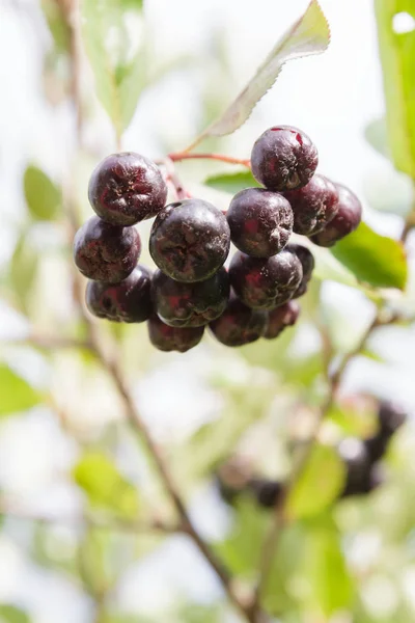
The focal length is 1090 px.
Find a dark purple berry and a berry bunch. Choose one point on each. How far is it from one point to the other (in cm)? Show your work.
Dark purple berry: pixel (190, 240), depth ~ 14.0 cm
Berry bunch: pixel (209, 246), depth ~ 14.2 cm
Difference in the image plane ~ 0.3 cm
Depth difference = 14.2 - 14.0 = 0.2 cm
Straight-line distance = sqrt(difference in the image plane**2 + depth difference**2) = sqrt(0.3**2 + 0.2**2) = 0.4 cm
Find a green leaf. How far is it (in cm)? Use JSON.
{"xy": [374, 258], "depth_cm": 16.6}
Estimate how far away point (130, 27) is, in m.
0.17
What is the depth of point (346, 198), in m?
0.16
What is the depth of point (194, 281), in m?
0.15
